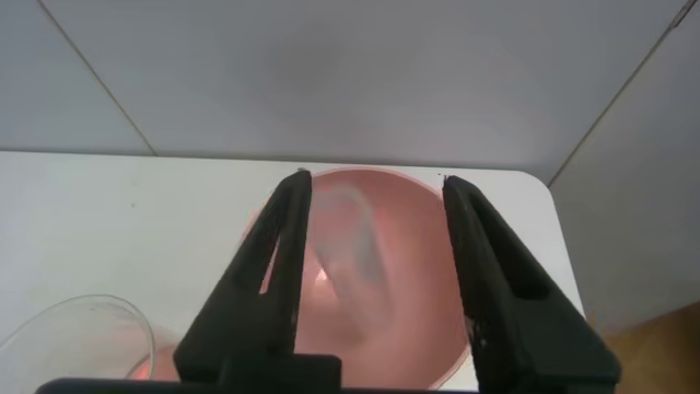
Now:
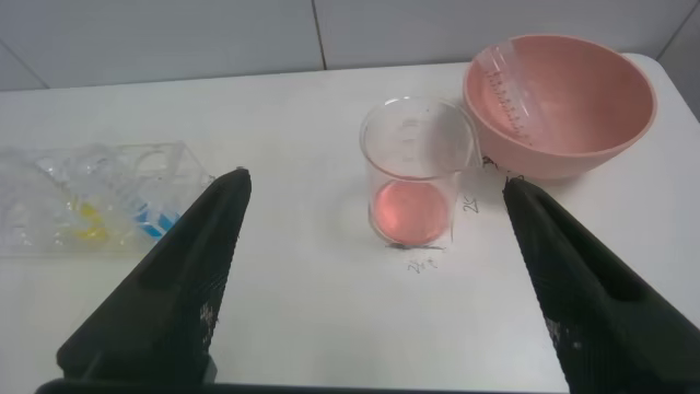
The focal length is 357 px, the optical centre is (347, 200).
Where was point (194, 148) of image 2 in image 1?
out of view
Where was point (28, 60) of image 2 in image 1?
out of view
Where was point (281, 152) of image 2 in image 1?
[47, 280]
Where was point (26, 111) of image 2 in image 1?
out of view
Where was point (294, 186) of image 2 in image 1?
[40, 339]
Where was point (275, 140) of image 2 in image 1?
[48, 259]
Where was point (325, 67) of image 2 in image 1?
[152, 151]
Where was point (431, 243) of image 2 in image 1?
out of view
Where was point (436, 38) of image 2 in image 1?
[277, 136]
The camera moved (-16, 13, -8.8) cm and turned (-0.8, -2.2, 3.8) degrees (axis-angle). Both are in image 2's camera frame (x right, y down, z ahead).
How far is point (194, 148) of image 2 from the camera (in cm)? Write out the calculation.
In image 1: out of view, so can't triangulate
Depth by eye ≈ 40.9 cm
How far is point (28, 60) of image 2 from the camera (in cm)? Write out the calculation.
In image 1: out of view, so can't triangulate
Depth by eye ≈ 45.7 cm
